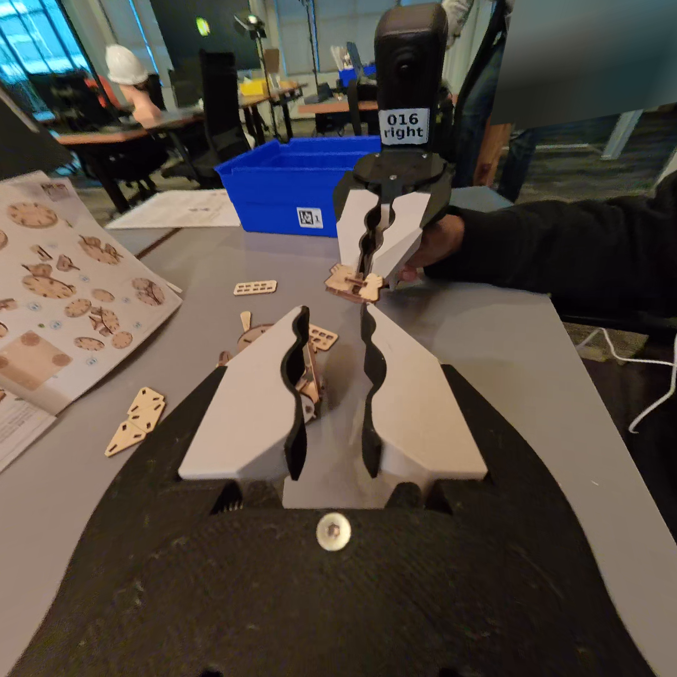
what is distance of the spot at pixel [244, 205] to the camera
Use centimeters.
46.6

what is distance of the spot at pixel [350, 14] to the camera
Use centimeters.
488.4

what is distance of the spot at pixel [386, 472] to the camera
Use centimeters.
7.2

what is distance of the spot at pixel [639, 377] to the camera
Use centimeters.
31.4

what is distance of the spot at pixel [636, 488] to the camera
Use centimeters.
17.7

